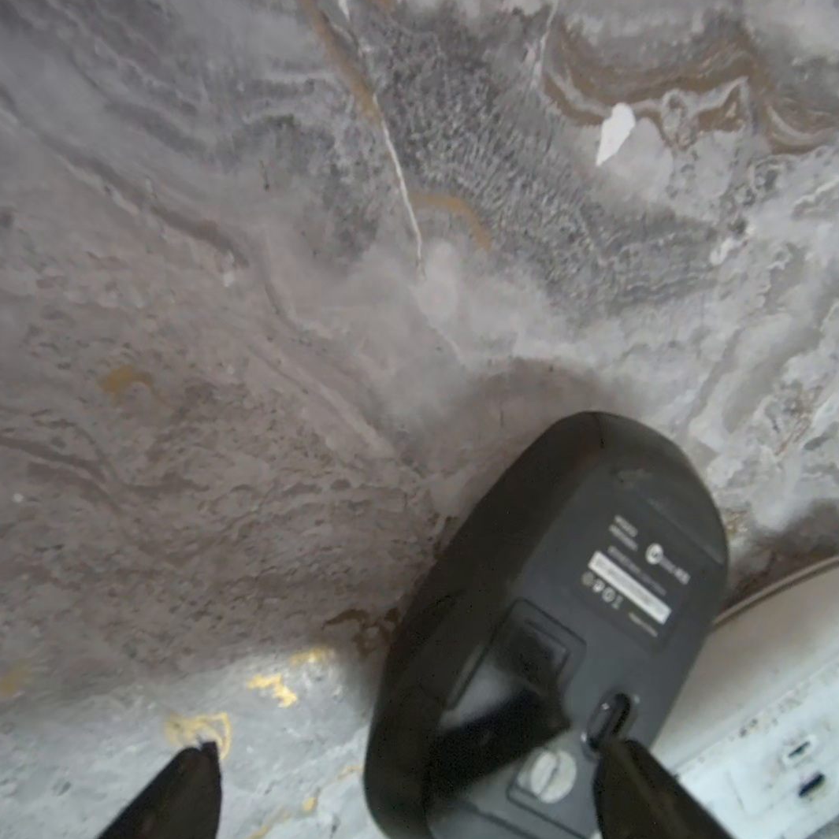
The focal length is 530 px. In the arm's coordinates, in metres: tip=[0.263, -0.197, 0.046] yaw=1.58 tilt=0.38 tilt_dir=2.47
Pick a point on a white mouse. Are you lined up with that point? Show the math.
White mouse: at (811, 681)
Where the gripper would land: (404, 746)
Offset right in the picture ≈ 0.101 m
Offset up in the picture ≈ -0.005 m (measured parallel to the ground, though from here the point appears above the landing spot)
Picture right, in the arm's axes = (cos(yaw), sin(yaw)) = (cos(1.58), sin(1.58)) = (-0.009, 1.000)
Picture up, in the arm's axes = (-sin(yaw), cos(yaw)) = (-1.000, -0.009)
Move = offset right × picture right + offset up × picture up = 0.101 × (-0.009, 1.000) + (-0.005) × (-1.000, -0.009) = (0.004, 0.101) m
Goal = tip + move = (0.263, -0.197) + (0.004, 0.101) = (0.267, -0.096) m
Distance to move = √(0.004² + 0.101²) = 0.101 m
Lined up (within 0.02 m)? 0.101 ≥ 0.02, so no
